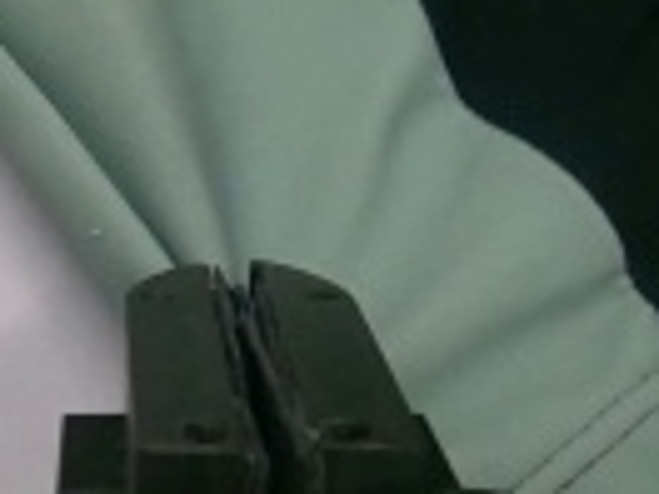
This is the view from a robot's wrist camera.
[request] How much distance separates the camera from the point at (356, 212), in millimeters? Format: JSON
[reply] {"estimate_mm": 132}
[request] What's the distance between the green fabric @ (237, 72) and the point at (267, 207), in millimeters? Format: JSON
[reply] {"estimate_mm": 22}
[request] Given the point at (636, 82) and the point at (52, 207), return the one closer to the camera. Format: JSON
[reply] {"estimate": "point at (52, 207)"}
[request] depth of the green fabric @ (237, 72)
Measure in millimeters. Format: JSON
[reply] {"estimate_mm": 139}
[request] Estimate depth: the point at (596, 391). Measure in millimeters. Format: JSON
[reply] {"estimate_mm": 132}
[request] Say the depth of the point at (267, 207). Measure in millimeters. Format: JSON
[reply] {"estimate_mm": 126}
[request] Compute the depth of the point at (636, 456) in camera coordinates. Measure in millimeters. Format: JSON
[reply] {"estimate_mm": 126}
